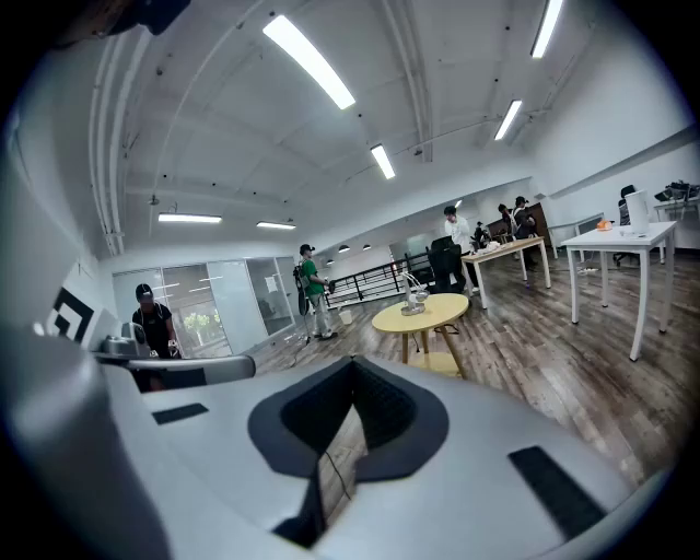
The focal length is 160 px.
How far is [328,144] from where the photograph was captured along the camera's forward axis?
2936mm

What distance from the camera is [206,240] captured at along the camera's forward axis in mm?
3395

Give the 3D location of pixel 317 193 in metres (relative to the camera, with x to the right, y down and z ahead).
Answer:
(-1.035, -2.503, 4.646)

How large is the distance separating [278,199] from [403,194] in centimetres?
361.9

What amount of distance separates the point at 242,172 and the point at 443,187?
195.80 inches

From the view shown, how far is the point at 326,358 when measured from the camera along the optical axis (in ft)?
7.343

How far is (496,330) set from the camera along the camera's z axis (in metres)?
1.427

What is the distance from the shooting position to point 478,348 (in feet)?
4.317

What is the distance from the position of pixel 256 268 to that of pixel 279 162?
10.092 feet

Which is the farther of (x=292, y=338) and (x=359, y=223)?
(x=359, y=223)

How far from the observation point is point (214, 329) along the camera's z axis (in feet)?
10.285

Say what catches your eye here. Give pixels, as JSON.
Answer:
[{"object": "lamp", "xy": [411, 294]}]

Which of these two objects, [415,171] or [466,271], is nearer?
[466,271]

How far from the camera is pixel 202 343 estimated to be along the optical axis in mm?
2788

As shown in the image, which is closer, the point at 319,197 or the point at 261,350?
the point at 261,350

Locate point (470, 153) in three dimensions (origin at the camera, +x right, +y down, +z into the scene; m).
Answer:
(3.249, -3.343, 3.323)

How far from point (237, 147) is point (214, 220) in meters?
1.512

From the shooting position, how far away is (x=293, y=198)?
4.575m
